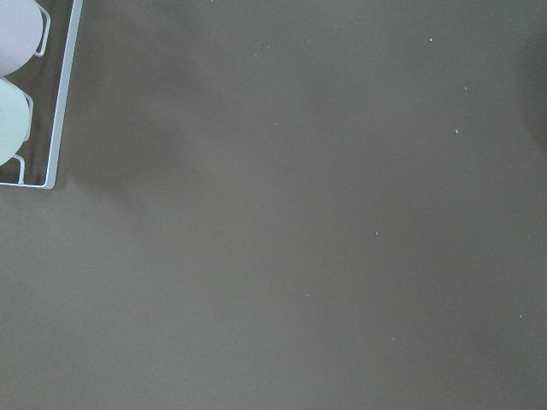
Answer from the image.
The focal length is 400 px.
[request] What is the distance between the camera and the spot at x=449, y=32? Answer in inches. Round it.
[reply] 16 inches
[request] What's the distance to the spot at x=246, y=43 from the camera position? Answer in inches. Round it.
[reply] 16 inches
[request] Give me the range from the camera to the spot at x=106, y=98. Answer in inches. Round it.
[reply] 15 inches
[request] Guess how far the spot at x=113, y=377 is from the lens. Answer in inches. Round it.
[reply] 14 inches
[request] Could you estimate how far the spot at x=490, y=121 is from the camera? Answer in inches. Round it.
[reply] 15 inches
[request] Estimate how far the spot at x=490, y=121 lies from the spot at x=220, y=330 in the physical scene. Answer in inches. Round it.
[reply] 13 inches
